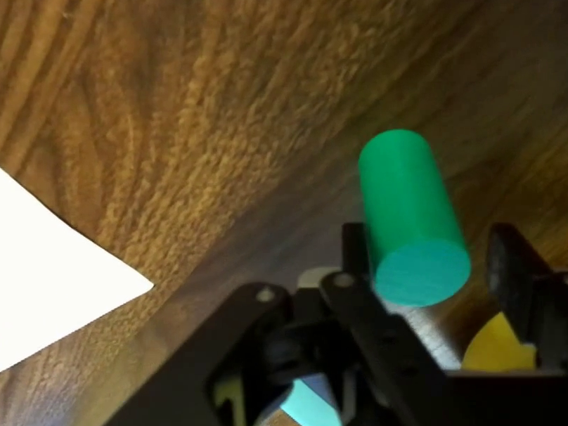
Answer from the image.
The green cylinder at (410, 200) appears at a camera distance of 15.2 centimetres.
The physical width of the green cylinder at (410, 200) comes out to 2.6 centimetres.
